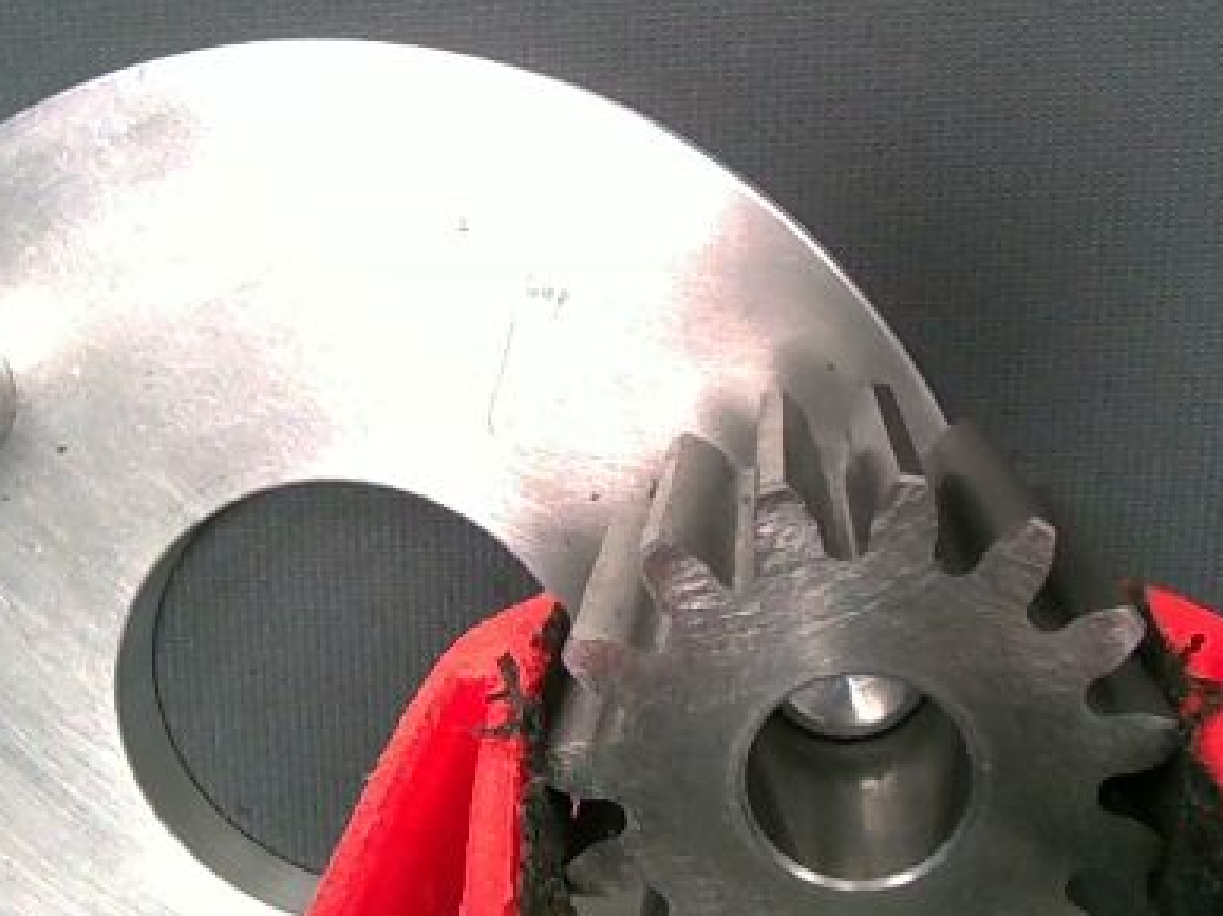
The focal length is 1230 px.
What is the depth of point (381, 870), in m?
0.07
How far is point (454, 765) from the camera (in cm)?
7.8
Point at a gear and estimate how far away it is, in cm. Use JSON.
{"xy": [844, 736], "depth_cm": 8.8}
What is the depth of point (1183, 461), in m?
0.12
